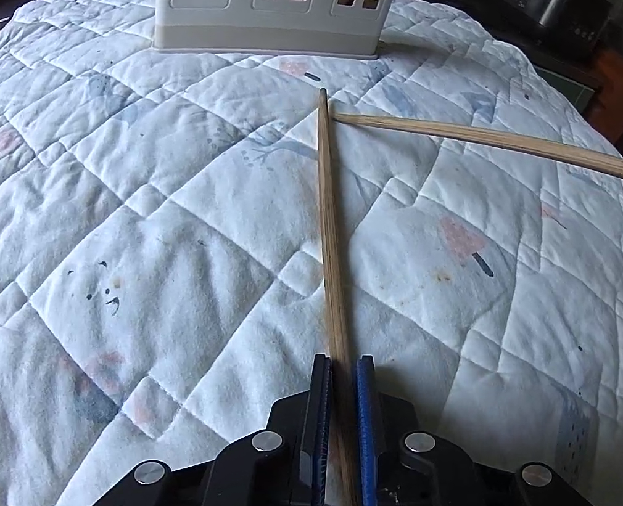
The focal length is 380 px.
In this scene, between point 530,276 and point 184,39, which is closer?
point 530,276

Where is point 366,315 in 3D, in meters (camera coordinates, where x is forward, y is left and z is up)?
(0.140, -0.021, -0.024)

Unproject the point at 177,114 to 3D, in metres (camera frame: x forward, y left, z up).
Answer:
(0.199, 0.077, 0.079)

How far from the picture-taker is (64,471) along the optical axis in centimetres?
8.6

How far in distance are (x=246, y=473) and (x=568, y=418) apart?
13.8cm

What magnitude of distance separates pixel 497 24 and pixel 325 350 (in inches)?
37.42

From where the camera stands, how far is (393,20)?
407 mm

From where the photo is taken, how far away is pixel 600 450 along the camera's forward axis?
11.5cm

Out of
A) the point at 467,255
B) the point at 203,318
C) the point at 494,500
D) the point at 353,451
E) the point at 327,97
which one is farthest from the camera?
the point at 327,97

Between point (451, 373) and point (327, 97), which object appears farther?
point (327, 97)

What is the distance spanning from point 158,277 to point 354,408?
8.4 centimetres

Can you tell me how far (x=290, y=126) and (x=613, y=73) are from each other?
1.101m

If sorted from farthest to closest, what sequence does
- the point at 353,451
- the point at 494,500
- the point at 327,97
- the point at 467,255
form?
the point at 327,97 > the point at 467,255 > the point at 353,451 > the point at 494,500

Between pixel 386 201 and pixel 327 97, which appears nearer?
pixel 386 201

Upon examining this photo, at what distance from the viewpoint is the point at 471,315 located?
14.9 cm

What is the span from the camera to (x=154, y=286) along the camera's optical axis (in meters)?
0.132

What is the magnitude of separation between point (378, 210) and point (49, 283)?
0.488 feet

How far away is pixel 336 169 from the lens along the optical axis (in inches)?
7.53

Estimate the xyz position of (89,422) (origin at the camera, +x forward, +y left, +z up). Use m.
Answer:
(0.098, 0.073, -0.053)

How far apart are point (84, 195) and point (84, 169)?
0.066 feet

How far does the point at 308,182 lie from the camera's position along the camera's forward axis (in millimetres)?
179

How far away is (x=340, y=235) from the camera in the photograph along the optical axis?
0.164 metres

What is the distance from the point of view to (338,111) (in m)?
0.230
